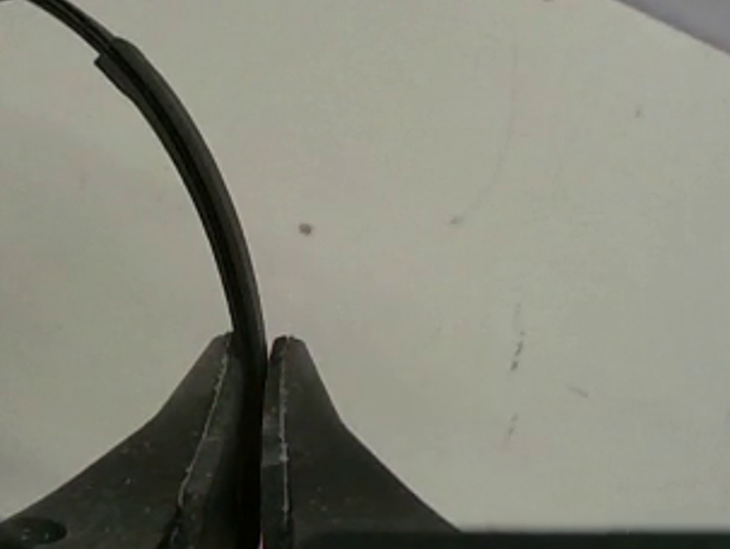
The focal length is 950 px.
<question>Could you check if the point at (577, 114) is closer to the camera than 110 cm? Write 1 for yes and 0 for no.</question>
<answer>1</answer>
